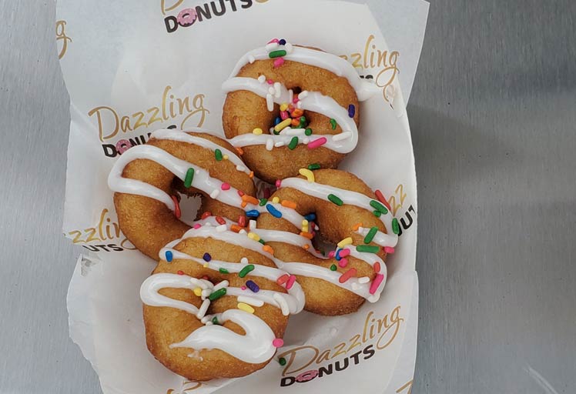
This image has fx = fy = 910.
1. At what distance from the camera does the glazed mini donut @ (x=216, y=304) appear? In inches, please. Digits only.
13.2
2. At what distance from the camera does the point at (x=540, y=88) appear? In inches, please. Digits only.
16.4
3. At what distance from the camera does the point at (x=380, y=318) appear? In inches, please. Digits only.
13.6
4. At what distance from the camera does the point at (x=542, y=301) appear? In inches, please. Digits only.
15.3
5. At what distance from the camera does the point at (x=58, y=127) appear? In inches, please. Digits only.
16.2
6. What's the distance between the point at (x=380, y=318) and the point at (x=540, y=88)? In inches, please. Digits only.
5.7
